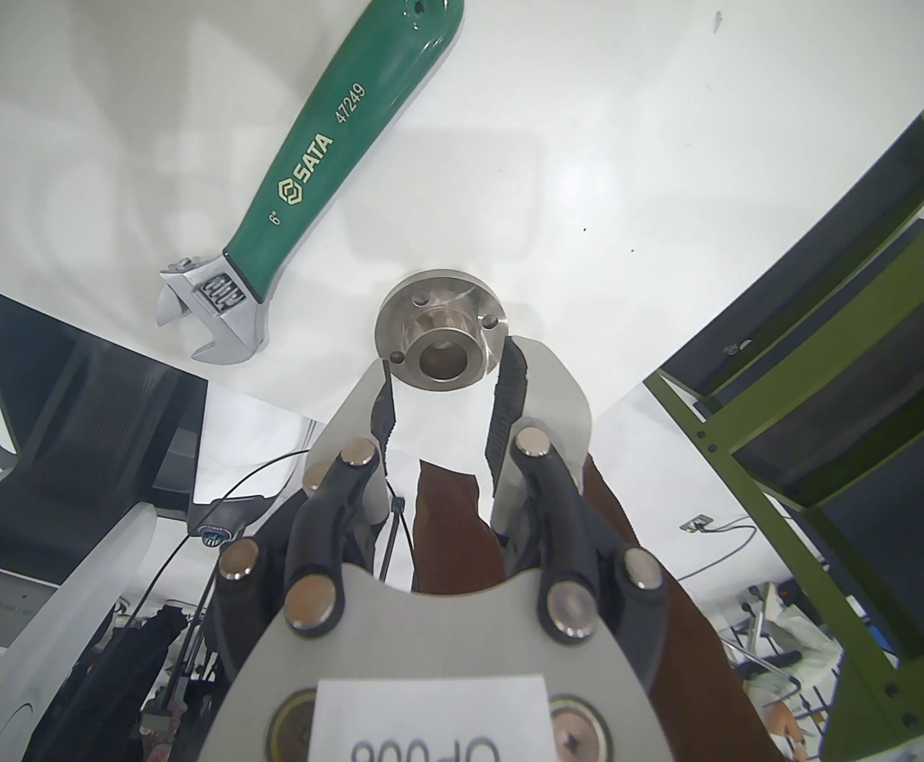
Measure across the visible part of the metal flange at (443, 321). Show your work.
True span ≈ 4.7 cm
Edges: (423, 390), (458, 271)
Apparent span = √((458 − 423)² + (390 − 271)²) = 124 px
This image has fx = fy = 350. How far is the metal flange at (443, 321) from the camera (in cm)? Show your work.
Distance from the camera = focal length × true span ÷ apparent span = 350 × 4.7 ÷ 124 = 13.3 cm
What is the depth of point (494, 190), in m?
0.116
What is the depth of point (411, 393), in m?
0.167
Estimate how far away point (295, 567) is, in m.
0.062
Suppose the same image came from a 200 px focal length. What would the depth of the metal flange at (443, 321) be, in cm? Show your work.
Distance from the camera = focal length × true span ÷ apparent span = 200 × 4.7 ÷ 124 = 7.6 cm
